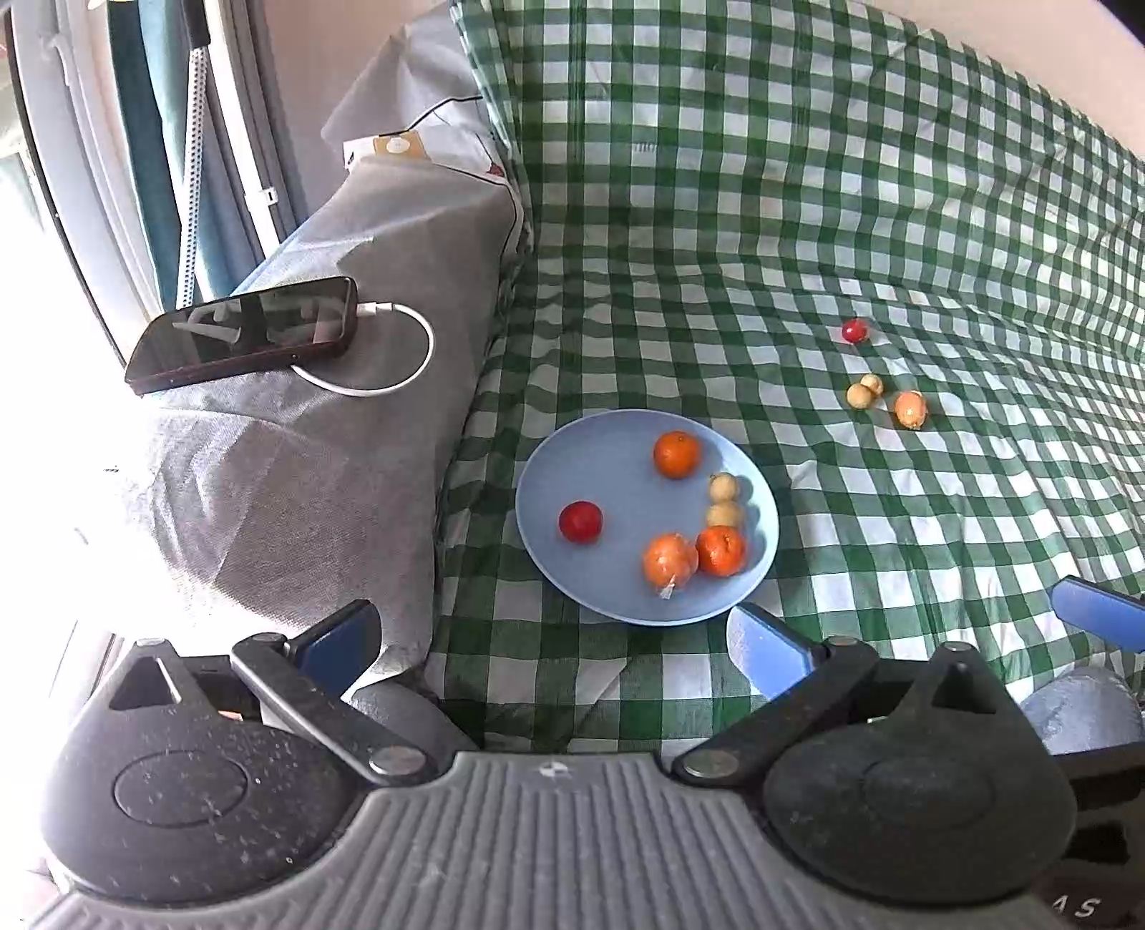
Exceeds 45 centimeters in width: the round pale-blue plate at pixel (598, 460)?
no
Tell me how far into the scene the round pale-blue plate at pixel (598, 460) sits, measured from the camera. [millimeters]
429
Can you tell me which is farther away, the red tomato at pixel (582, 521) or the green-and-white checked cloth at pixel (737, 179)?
green-and-white checked cloth
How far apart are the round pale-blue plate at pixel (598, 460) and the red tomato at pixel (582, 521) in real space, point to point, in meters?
0.073
